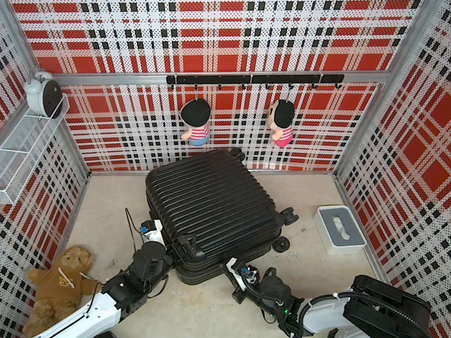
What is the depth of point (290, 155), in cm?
123.5
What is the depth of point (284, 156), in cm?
124.6
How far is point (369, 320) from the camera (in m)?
0.453
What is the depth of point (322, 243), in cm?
100.3
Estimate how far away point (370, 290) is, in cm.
49.0
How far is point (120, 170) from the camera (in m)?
1.285
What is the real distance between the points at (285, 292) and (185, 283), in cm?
35.0
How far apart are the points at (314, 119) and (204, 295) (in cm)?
80.7
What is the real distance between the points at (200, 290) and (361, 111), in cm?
91.1
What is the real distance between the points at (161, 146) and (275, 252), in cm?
65.9
